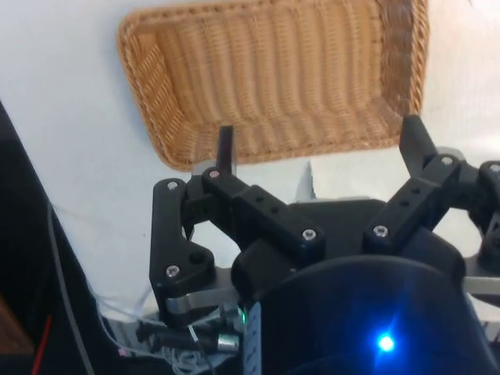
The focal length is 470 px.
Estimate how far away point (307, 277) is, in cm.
11.9
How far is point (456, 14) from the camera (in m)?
0.506
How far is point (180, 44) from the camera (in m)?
0.511
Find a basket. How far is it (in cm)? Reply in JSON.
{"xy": [309, 77], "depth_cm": 54.0}
